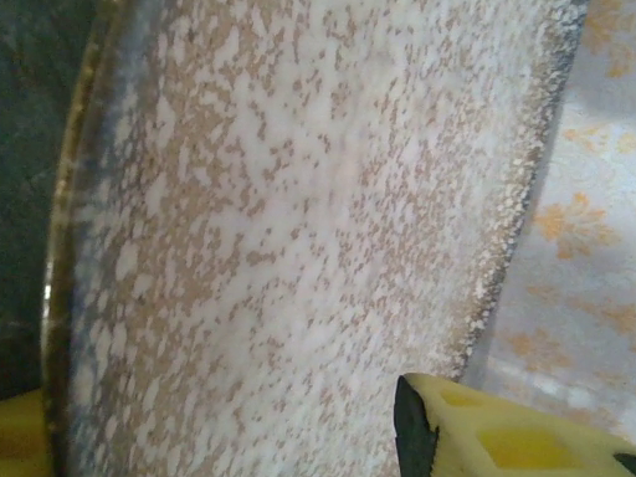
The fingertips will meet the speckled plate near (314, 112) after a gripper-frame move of 0 inches to the right, 2 inches up and 1 inch forward.
